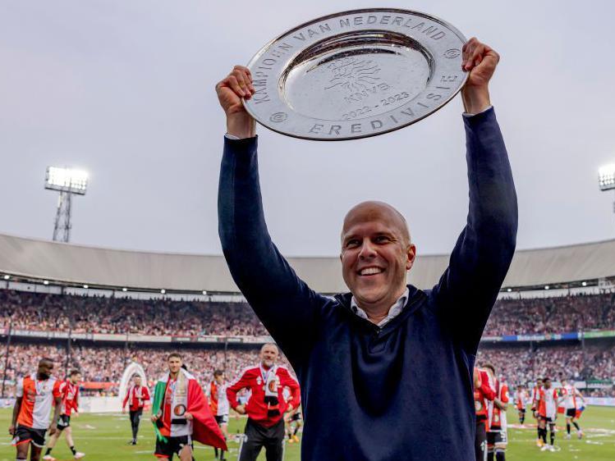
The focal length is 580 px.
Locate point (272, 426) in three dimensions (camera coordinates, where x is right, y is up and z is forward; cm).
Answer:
(-61, -335, 991)

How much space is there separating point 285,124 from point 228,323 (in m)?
55.4

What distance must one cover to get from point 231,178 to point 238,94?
0.34 metres

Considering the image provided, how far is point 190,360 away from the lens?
52.6 metres

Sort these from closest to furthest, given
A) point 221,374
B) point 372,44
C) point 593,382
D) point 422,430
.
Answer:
point 422,430 → point 372,44 → point 221,374 → point 593,382

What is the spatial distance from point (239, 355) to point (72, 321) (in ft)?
50.2

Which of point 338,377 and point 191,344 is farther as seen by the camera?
point 191,344

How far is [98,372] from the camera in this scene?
47.8 m

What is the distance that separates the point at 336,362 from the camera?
6.37 feet

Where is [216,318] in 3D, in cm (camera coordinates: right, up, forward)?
(-894, -864, 5644)

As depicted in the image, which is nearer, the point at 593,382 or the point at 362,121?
the point at 362,121

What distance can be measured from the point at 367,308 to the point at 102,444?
1890cm

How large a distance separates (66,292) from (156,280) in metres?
8.31

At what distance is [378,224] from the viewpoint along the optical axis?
6.80 feet

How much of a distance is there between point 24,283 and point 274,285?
5416 centimetres

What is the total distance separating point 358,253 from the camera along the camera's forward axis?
206cm

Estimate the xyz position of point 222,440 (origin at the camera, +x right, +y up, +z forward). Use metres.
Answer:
(-1.45, -3.54, 9.74)

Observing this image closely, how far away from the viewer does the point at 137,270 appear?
5459cm

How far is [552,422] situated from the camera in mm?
17740

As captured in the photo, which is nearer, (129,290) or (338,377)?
(338,377)

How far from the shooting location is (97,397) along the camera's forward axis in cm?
3730

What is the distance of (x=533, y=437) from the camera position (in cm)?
2137

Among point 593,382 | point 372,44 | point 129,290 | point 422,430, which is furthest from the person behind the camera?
point 129,290
